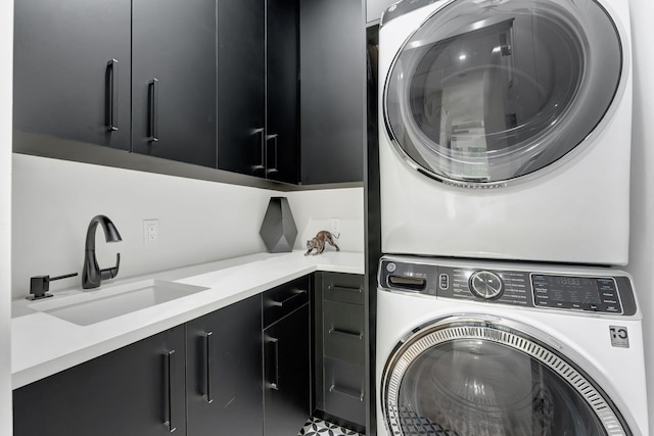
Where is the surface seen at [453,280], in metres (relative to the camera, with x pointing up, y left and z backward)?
(-0.18, -0.36, -0.78)

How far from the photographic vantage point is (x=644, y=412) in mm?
582

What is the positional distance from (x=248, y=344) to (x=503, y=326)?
87cm

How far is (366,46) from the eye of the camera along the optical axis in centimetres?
104

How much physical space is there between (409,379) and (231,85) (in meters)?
1.40

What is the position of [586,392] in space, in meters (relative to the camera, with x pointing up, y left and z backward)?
(-0.39, -0.58, -0.62)

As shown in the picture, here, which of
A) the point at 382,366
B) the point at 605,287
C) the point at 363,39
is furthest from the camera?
the point at 363,39

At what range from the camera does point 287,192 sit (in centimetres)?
223

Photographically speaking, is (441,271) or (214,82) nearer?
(441,271)

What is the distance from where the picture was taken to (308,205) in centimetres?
217

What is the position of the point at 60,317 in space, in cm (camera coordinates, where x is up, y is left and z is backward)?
(-32, 87, -90)

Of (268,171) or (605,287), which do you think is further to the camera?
(268,171)

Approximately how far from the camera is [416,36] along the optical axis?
858 millimetres

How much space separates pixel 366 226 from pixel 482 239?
40cm

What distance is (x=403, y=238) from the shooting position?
2.94ft

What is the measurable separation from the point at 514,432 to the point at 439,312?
36 cm

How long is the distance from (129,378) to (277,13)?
75.2 inches

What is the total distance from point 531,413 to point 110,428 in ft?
3.40

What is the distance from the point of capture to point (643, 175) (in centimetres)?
71

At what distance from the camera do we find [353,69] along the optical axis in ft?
5.41

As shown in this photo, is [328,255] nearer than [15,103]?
No

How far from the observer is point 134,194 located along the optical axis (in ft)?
4.09

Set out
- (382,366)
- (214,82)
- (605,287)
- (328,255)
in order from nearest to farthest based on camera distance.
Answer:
(605,287) → (382,366) → (214,82) → (328,255)
